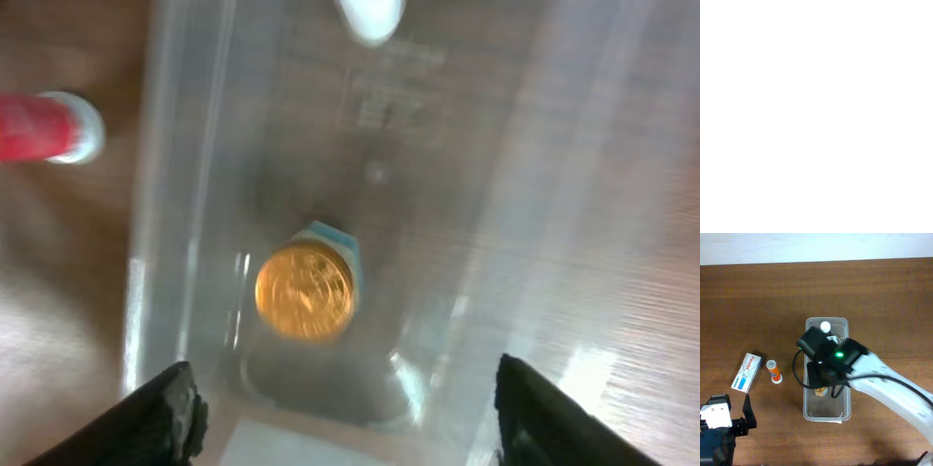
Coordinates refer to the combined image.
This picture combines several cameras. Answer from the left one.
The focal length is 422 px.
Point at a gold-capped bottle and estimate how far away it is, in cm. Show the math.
Pixel: (303, 292)
Opposite edges: (258, 274), (359, 287)
Apparent size = √((359 - 258)² + (287 - 274)²) = 102 px
Real size ≈ 4.0 cm
Depth = focal length · real size / apparent size = 422 · 4.0 / 102 = 16.5 cm
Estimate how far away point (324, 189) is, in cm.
21.3
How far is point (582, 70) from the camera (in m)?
0.191
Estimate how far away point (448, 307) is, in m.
0.221
